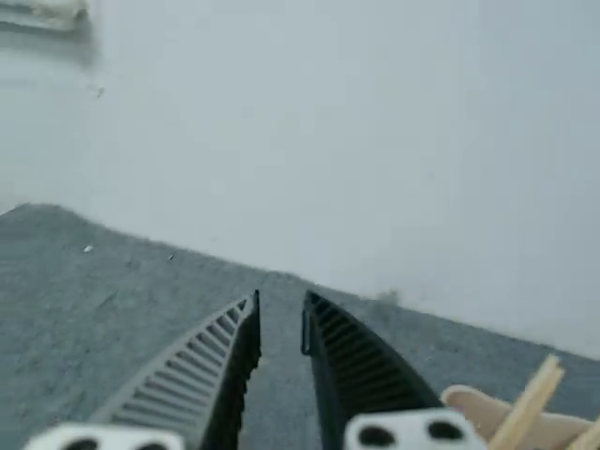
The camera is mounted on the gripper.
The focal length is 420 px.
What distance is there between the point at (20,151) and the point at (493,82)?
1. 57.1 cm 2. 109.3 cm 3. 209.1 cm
1. 57.1 cm
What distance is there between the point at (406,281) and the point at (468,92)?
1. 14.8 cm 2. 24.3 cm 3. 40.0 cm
2. 24.3 cm
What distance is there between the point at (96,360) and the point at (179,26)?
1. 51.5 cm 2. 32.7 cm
2. 32.7 cm
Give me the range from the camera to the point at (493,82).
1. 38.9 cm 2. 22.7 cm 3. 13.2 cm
1. 38.9 cm
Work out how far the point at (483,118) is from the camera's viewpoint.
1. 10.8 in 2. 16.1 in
2. 16.1 in
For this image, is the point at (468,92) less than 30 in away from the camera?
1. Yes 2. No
1. Yes
